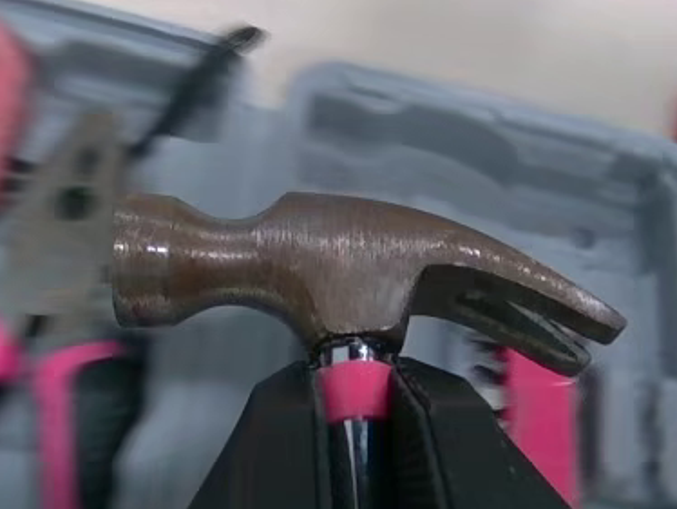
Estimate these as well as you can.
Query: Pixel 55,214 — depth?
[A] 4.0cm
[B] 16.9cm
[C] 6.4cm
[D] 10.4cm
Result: [B] 16.9cm
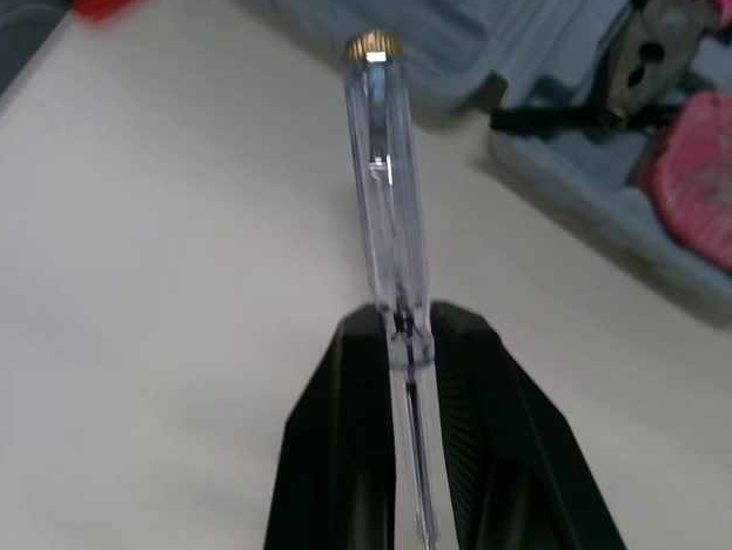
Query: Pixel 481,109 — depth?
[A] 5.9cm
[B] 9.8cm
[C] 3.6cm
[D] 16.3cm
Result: [D] 16.3cm
